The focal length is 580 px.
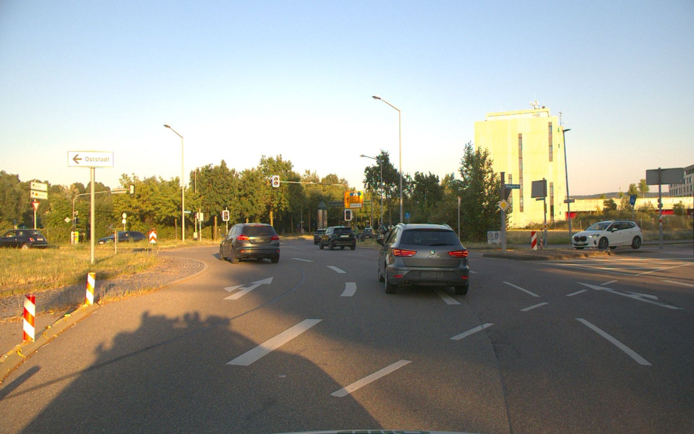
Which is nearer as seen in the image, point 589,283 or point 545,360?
point 545,360

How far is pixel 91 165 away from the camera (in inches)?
657

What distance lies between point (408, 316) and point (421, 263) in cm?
207

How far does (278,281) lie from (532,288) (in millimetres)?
6127

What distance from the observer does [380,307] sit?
10.1 meters

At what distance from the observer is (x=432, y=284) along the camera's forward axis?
11.1 meters

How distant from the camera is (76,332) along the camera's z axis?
759 centimetres

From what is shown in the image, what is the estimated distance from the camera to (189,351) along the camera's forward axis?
6.68m

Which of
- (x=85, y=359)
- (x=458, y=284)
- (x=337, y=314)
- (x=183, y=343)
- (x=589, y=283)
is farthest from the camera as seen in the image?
(x=589, y=283)

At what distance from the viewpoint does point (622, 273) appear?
17.0 meters

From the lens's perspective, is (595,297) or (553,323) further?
(595,297)

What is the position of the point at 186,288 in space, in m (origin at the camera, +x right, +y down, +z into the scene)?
(-3.71, 1.59, 13.05)

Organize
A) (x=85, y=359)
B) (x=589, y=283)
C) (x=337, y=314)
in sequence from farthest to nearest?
(x=589, y=283)
(x=337, y=314)
(x=85, y=359)

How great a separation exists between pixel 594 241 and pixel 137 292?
26.9m

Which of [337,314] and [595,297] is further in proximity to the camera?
[595,297]

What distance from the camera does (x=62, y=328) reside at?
7104 millimetres

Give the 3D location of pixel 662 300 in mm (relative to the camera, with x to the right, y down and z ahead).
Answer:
(5946, 1592, 11211)

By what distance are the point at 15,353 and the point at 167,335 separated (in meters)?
1.70

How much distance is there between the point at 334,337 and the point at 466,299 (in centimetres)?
444

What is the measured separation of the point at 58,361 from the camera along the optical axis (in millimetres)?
6214

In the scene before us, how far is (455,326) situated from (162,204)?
71.0 metres

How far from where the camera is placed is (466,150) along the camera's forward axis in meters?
47.6

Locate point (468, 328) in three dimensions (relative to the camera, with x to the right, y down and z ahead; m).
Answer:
(1.64, 1.54, 8.21)
